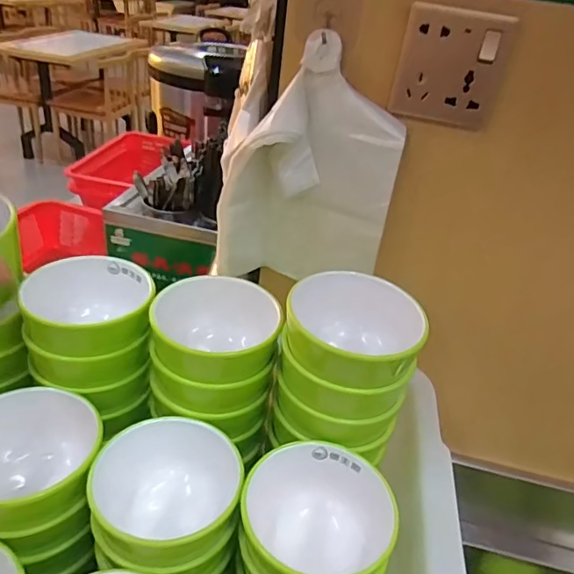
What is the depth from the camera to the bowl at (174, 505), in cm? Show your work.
Opposite edges: (86, 494), (240, 494)
Physical size across the view ~ 11.7 cm
Apparent size = 240 - 86 = 154 px
Focal length ~ 530 px
Distance = focal length * physical size / apparent size = 530 * 11.7 / 154 = 40.3 cm
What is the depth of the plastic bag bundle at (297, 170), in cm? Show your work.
Opposite edges: (336, 32), (277, 272)
Physical size across the view ~ 23.1 cm
Apparent size = sqrt((336 - 277)**2 + (272 - 32)**2) = 247 px
Distance = focal length * physical size / apparent size = 530 * 23.1 / 247 = 49.6 cm
